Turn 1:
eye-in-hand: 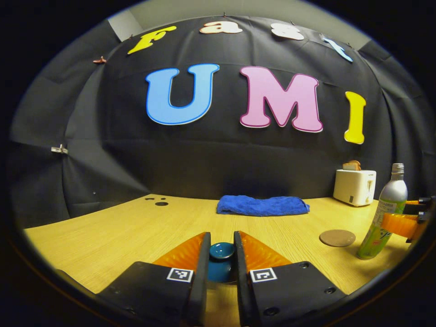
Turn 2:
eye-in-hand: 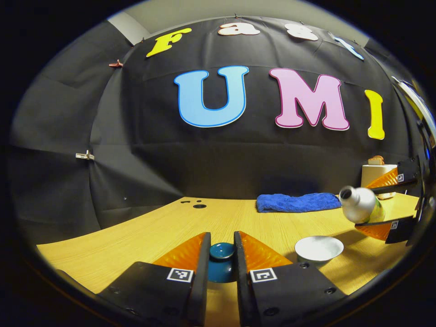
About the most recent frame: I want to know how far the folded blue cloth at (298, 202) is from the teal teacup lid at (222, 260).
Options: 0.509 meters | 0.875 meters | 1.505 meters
0.509 meters
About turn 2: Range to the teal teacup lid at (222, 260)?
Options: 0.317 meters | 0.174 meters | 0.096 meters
0.096 meters
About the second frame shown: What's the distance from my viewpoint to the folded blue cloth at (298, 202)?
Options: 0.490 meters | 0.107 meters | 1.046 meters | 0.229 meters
0.490 meters
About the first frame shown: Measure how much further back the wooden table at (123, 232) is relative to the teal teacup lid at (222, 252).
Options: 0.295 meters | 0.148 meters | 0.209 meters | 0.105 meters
0.148 meters
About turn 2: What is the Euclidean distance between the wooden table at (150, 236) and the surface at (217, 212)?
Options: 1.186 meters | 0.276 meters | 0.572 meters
0.276 meters
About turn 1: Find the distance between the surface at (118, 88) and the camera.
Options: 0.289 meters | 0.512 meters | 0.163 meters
0.512 meters
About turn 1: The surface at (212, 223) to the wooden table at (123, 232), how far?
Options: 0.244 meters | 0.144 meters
0.244 meters
